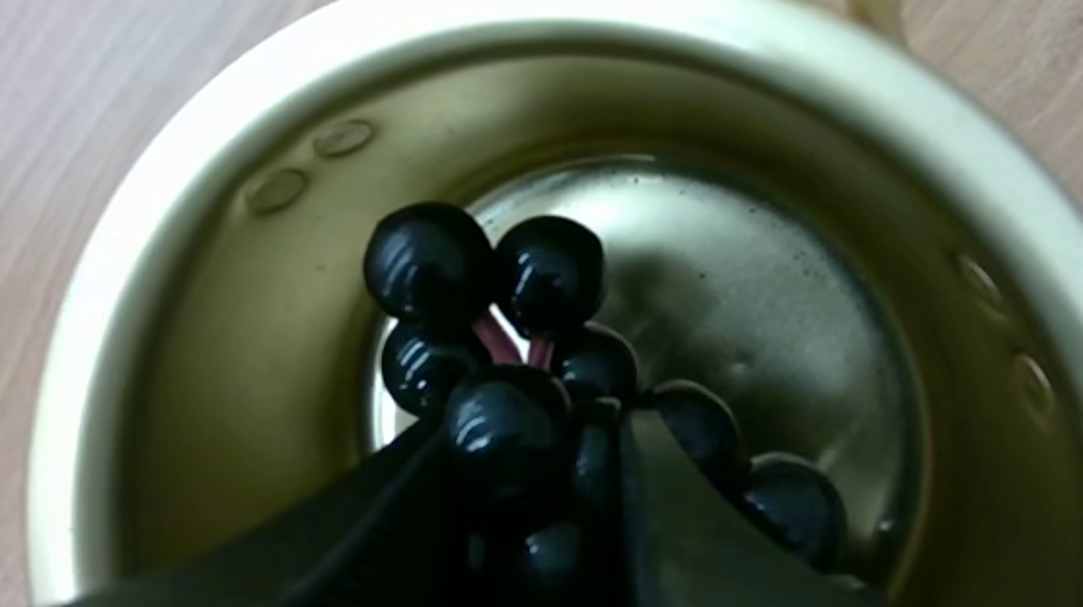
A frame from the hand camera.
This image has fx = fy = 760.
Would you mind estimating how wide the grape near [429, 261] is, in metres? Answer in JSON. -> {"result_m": 0.020}
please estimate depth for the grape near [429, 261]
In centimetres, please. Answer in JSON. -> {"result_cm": 11.6}
